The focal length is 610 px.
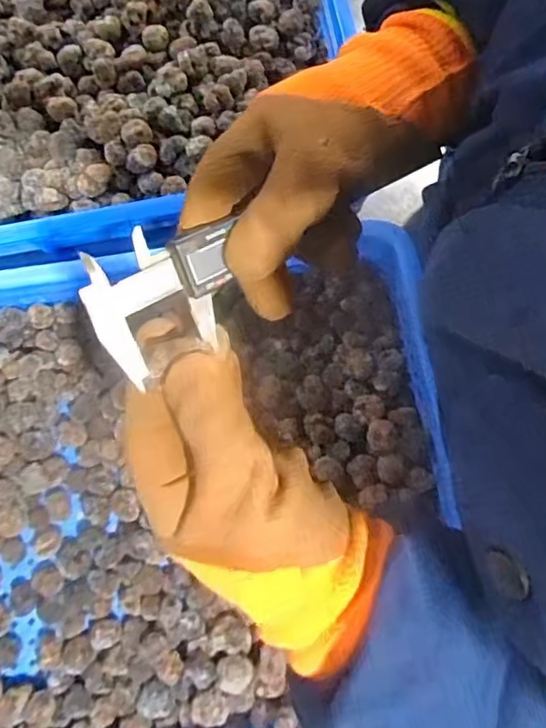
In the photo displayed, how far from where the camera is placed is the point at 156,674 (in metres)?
0.569

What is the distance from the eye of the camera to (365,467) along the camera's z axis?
1.833 feet

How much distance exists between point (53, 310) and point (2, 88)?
0.247 m

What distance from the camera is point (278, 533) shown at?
0.952 feet

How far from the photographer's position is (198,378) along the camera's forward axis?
0.937ft

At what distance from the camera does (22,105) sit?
57.9 centimetres

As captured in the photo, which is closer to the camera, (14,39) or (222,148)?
(222,148)

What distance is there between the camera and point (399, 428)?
1.790 feet

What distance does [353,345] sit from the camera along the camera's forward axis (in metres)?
0.581

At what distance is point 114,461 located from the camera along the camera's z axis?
1.931 feet

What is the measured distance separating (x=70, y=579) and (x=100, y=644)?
0.057m

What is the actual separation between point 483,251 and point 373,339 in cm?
38.0

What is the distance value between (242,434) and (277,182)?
0.381 ft

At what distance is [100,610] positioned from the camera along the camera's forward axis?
1.900 ft

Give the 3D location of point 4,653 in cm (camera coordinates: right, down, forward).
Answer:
(-22.3, 22.5, 58.0)

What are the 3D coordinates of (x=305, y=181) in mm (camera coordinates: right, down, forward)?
(15, -85, 267)

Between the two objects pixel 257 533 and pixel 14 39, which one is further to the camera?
pixel 14 39

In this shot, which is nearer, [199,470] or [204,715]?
[199,470]

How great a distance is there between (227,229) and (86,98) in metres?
0.413

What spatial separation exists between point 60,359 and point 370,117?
42.3 centimetres

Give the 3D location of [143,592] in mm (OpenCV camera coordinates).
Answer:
(-109, 180, 579)
